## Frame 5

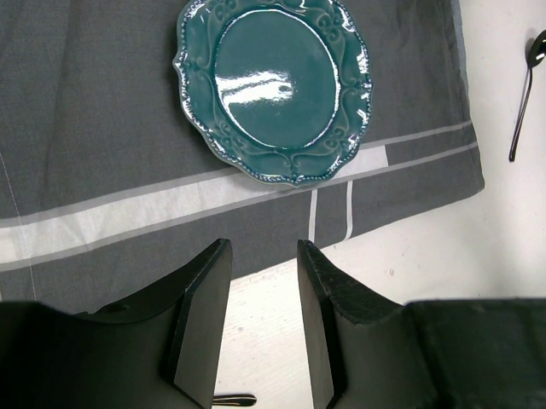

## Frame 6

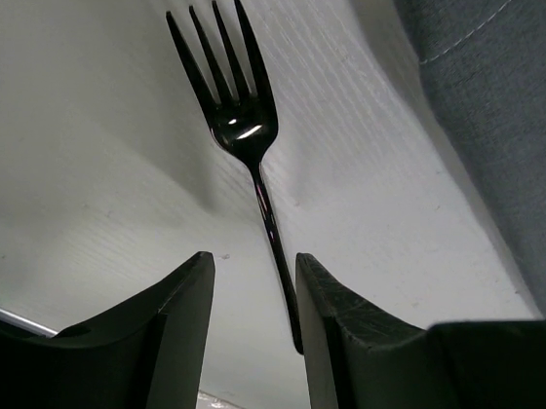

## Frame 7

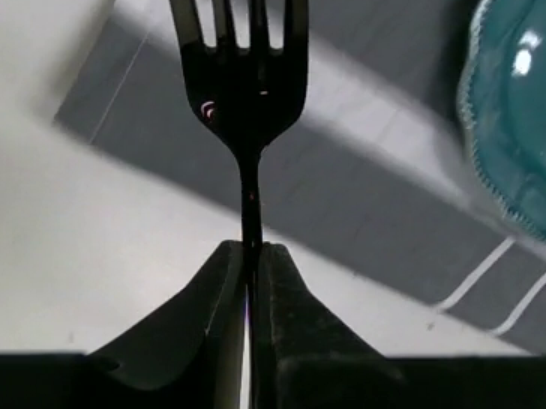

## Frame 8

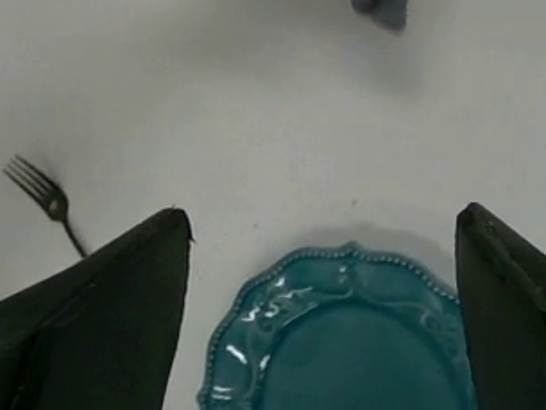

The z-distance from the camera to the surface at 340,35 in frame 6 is 114 mm.
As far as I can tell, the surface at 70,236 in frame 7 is 296 mm from the camera.
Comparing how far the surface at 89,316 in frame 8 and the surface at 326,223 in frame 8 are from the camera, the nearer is the surface at 89,316 in frame 8.
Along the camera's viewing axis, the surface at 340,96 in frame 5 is 349 mm out.
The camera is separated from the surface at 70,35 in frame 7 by 261 mm.
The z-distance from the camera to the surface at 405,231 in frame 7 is 338 mm.
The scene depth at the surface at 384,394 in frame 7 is 33 mm.
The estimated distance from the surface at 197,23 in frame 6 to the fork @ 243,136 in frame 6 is 37 mm.
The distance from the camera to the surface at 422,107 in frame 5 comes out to 407 mm.
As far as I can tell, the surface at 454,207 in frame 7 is 342 mm from the camera.
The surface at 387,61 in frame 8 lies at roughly 427 mm from the camera.
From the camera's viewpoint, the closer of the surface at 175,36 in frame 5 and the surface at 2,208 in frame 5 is the surface at 2,208 in frame 5.
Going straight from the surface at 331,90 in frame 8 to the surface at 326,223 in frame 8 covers 84 mm.
